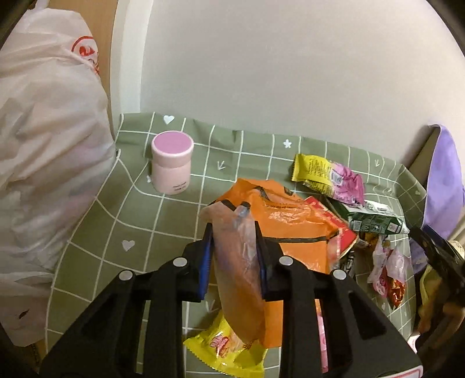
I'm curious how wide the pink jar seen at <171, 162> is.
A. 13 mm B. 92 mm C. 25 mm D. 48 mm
D.
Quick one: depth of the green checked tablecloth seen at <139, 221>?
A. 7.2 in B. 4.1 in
A.
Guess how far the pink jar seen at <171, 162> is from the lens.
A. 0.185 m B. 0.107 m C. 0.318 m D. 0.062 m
A.
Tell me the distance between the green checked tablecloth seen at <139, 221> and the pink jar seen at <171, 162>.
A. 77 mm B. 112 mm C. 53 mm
A.
